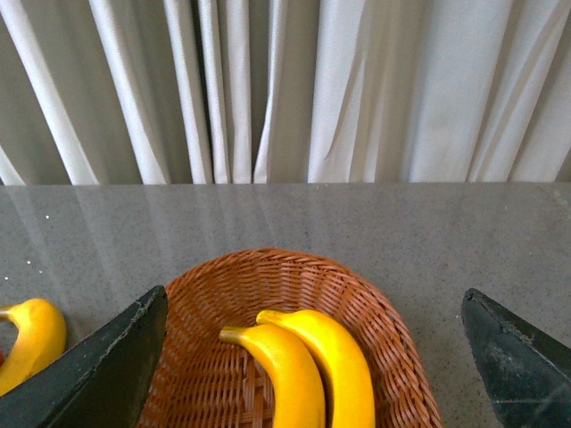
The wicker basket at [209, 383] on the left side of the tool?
Yes.
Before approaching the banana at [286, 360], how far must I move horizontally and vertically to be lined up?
Left: 0.7 centimeters; down: 16.7 centimeters.
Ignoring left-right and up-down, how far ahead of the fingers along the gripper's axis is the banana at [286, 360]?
10.9 centimeters.
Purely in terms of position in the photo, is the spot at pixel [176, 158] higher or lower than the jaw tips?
Higher.
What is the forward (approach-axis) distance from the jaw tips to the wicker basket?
11.7 centimeters.
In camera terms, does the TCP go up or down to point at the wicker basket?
Down.
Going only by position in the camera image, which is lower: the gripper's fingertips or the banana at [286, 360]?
The banana at [286, 360].
